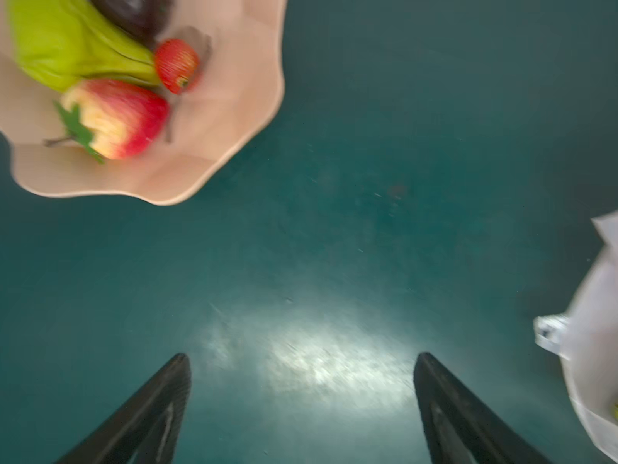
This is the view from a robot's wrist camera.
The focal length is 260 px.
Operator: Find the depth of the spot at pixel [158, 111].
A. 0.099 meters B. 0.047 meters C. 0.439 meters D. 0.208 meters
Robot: D
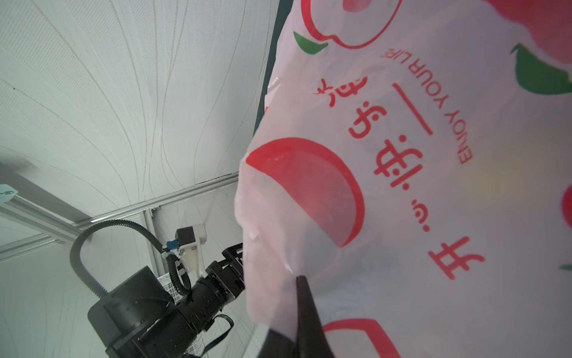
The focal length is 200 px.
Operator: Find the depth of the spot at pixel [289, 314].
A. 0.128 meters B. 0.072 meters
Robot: B
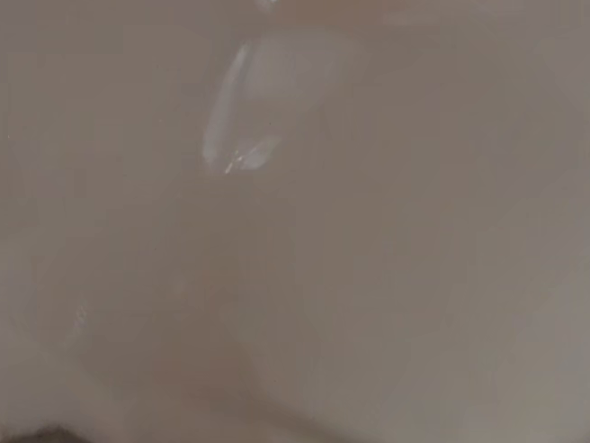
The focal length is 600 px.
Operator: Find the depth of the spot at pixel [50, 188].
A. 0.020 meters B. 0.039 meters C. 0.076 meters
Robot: C
